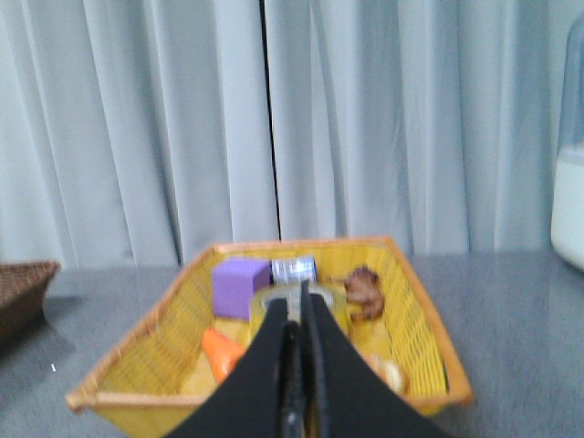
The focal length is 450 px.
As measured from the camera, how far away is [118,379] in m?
0.377

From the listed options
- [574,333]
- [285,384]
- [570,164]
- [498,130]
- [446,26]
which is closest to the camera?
[285,384]

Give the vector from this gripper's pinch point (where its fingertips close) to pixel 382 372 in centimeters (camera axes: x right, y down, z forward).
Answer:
(7.2, 10.0, 24.7)

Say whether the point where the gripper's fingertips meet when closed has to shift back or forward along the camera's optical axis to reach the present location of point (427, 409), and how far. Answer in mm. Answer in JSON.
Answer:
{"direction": "forward", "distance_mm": 194}

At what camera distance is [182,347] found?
19.35 inches

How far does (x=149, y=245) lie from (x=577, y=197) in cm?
70.5

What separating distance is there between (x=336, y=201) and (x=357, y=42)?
269 millimetres

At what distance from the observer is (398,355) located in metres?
0.452

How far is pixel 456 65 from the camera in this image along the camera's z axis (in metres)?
0.738

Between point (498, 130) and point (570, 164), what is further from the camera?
point (498, 130)

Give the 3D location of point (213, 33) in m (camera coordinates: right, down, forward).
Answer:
(-0.127, -0.295, 0.762)

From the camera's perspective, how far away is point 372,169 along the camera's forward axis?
0.787 m

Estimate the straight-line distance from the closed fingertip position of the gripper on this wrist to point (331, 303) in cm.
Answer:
39.0

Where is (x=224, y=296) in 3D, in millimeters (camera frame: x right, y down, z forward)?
(-82, 112, 574)

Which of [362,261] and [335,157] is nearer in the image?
[362,261]

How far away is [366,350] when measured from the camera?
490 mm

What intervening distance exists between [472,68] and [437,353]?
55.0 cm

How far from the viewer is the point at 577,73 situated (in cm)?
67.7

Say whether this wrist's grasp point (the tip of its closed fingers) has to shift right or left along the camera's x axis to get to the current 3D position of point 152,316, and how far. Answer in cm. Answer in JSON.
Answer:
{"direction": "left", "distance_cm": 15.1}

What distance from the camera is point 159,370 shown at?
0.432 m

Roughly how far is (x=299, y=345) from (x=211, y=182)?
29.41 inches

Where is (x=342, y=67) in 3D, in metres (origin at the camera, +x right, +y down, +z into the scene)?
(0.088, -0.233, 0.742)

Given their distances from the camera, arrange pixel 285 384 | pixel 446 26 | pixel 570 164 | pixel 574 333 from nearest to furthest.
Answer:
pixel 285 384 < pixel 574 333 < pixel 570 164 < pixel 446 26

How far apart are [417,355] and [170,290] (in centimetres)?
30.5

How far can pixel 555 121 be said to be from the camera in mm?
746

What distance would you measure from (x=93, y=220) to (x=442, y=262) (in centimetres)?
63.5

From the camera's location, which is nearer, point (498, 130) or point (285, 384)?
point (285, 384)
